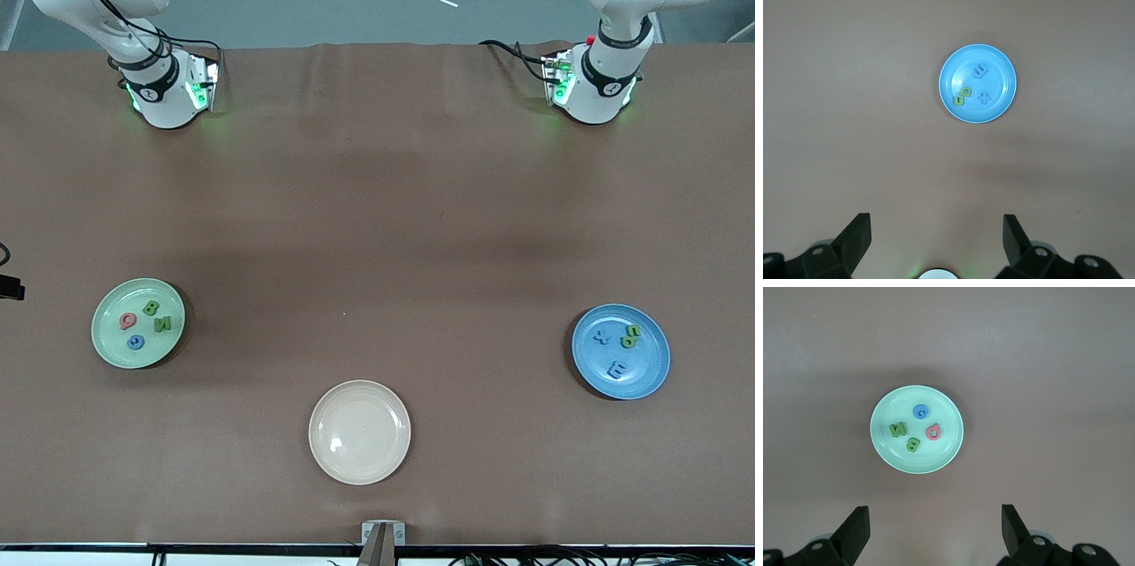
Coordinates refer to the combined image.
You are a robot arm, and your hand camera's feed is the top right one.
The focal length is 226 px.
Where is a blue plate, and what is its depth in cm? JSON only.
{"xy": [1001, 64], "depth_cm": 57.7}
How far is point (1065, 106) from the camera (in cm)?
60.6
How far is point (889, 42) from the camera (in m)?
0.59
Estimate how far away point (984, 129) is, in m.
0.62
